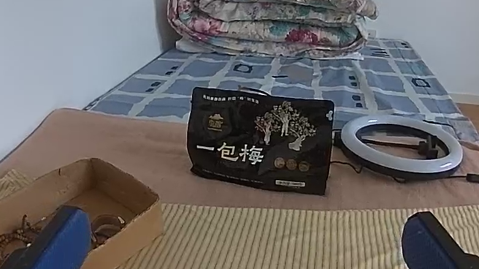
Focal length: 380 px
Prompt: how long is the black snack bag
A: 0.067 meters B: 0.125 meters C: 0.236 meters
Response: C

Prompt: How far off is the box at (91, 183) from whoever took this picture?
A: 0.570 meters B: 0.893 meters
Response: A

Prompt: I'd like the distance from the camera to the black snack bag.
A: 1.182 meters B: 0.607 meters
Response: B

